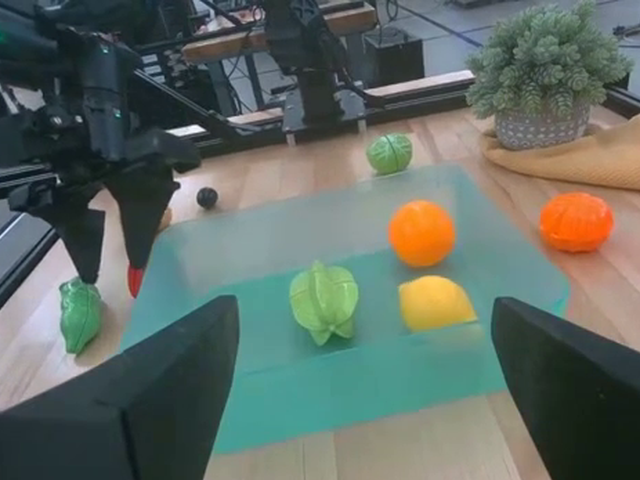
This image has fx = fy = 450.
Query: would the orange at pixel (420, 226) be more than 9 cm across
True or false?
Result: False
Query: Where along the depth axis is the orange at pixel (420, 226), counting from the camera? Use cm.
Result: Roughly 34.9 cm.
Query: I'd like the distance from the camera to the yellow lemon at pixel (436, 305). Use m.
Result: It's roughly 0.290 m from the lens.
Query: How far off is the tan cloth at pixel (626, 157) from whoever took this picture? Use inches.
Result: That's 16.3 in.
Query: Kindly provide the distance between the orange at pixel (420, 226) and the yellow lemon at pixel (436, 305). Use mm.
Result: Looks like 80 mm.
